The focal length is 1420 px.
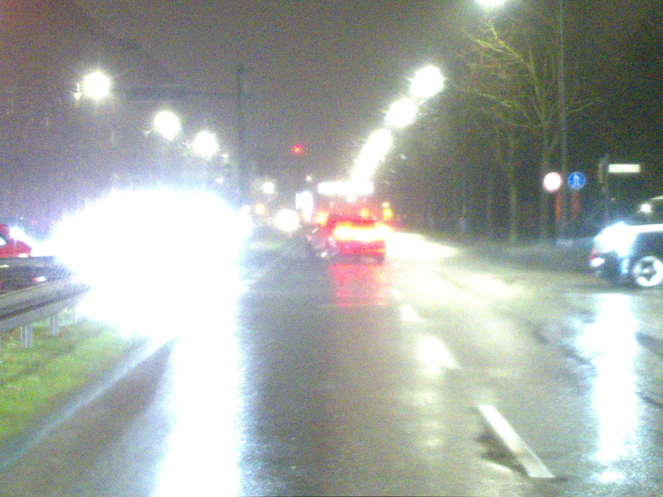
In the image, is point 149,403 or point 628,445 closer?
point 628,445

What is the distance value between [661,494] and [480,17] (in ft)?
168

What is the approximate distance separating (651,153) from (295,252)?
12.3m

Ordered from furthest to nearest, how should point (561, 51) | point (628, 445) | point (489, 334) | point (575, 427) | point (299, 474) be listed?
point (561, 51), point (489, 334), point (575, 427), point (628, 445), point (299, 474)

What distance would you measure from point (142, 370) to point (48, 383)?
278cm

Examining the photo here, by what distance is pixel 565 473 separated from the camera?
341 inches

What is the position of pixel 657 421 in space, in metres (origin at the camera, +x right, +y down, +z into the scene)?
(2.47, 1.30, 10.70)

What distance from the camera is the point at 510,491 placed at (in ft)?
26.7

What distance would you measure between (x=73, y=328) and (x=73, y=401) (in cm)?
491

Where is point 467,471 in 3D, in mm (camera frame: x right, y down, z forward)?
(838, 1371, 8751)

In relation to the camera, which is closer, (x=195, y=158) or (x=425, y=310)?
(x=425, y=310)

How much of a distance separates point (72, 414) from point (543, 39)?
49.7 m

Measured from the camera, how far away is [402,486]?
8312 millimetres

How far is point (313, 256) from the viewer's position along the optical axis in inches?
1667

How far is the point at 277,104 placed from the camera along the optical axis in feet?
138

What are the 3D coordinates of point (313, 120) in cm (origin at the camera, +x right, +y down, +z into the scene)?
(-53, -379, 4237)

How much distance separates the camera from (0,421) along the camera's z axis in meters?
9.36

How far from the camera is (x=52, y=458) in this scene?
9.13 m

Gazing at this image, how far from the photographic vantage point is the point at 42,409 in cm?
1025

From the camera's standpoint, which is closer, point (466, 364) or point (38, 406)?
point (38, 406)

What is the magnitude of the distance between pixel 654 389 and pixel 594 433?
8.42 ft

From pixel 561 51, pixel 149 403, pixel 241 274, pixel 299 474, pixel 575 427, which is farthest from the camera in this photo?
pixel 561 51

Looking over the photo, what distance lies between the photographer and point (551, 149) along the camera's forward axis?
52.7 metres
